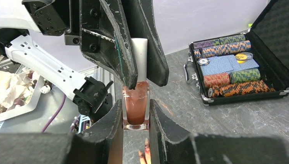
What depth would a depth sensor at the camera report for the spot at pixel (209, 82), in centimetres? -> around 49 cm
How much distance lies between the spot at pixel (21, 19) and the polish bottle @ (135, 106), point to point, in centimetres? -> around 30 cm
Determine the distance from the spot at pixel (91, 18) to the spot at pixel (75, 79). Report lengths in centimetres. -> around 32 cm
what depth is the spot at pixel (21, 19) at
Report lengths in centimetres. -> around 28 cm
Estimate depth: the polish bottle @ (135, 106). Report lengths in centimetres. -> around 12 cm
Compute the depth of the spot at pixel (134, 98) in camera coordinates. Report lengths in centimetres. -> around 12 cm
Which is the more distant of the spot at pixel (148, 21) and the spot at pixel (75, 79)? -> the spot at pixel (75, 79)
